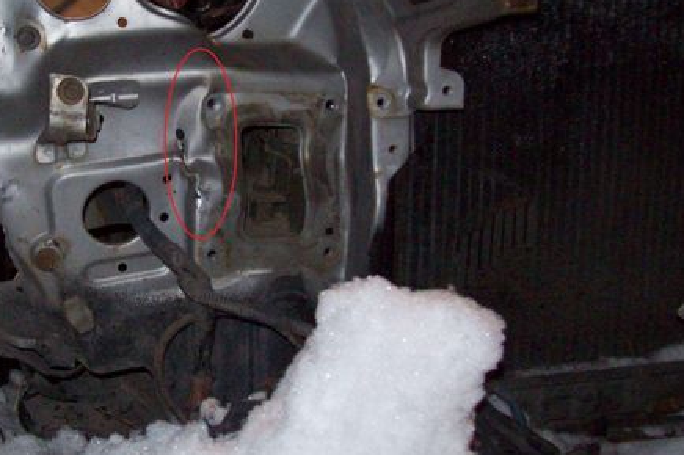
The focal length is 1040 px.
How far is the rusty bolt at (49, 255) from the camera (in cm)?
89.0
